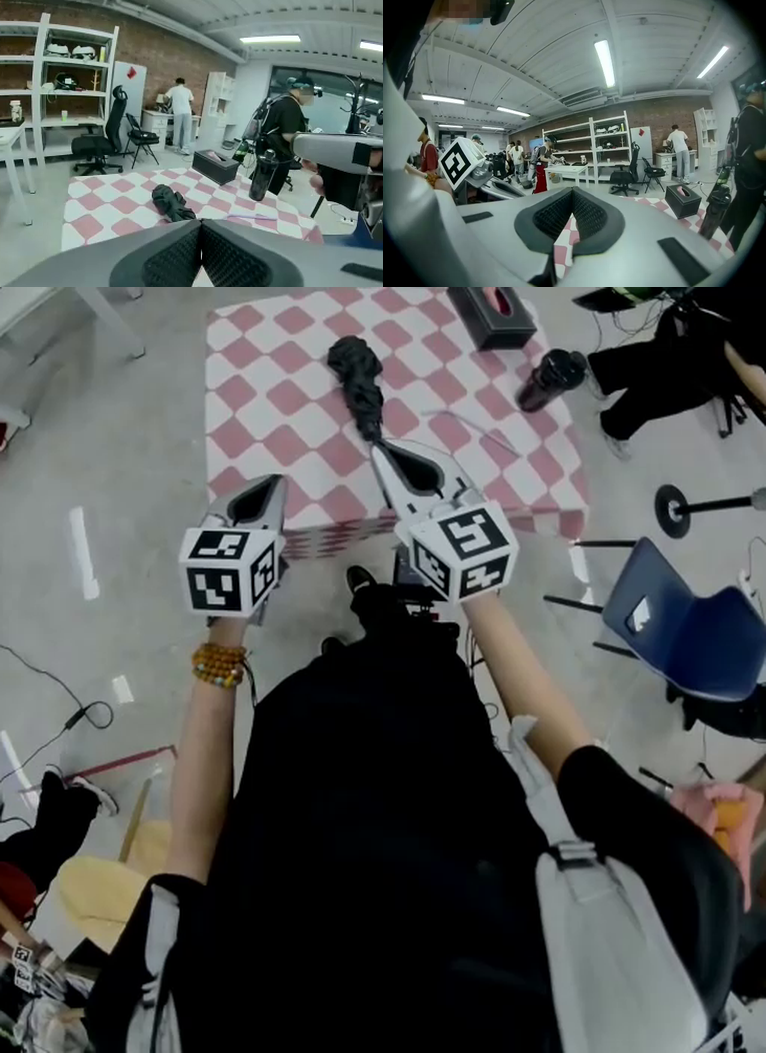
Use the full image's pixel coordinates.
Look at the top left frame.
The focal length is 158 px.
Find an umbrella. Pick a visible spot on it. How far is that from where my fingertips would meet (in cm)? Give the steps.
Where the fingertips would meet: pixel (213, 212), depth ≈ 11.0 cm
Umbrella: pixel (173, 203), depth ≈ 48.5 cm
Forward = object depth - fingertip depth = 48.5 - 11.0 = 37.5 cm
Right of the fingertips ≈ -10.3 cm
Down from the fingertips ≈ 15.2 cm
Total distance = sqrt(forward^2 + right^2 + down^2) = sqrt(37.5^2 + (-10.3)^2 + 15.2^2) = 41.8 cm
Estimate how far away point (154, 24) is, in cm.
283.9
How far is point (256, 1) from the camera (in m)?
2.058
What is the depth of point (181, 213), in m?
0.456
